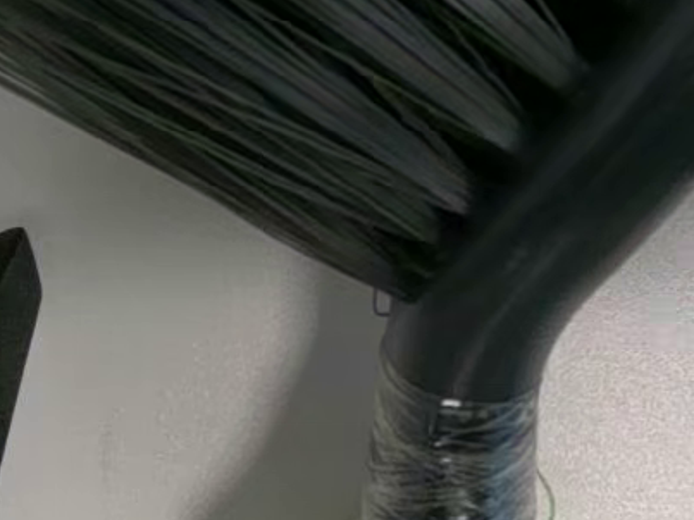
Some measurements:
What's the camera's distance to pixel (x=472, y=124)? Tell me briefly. The scene depth at pixel (x=472, y=124) is 0.087 metres.
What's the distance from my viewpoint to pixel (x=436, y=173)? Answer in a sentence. Relative to the camera, pixel (x=436, y=173) sits at a depth of 0.092 metres.
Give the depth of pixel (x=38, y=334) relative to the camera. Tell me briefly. The camera is separated from pixel (x=38, y=334) by 0.140 metres.
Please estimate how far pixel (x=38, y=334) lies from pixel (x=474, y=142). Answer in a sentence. The direct distance between pixel (x=38, y=334) and pixel (x=474, y=142) works out to 0.072 metres.
